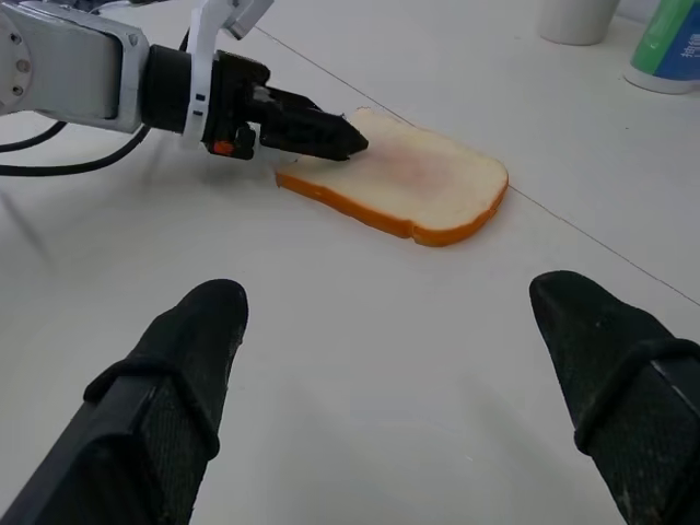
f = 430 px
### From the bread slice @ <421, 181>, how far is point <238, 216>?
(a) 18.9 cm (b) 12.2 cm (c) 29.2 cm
(b) 12.2 cm

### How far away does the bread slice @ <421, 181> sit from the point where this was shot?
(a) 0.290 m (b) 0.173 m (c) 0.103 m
(a) 0.290 m

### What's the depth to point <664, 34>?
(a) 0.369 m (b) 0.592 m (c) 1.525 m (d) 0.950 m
(a) 0.369 m

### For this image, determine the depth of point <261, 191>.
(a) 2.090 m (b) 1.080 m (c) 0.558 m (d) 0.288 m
(d) 0.288 m

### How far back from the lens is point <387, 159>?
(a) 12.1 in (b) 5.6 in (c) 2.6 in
(a) 12.1 in

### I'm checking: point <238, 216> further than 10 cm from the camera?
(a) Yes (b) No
(a) Yes

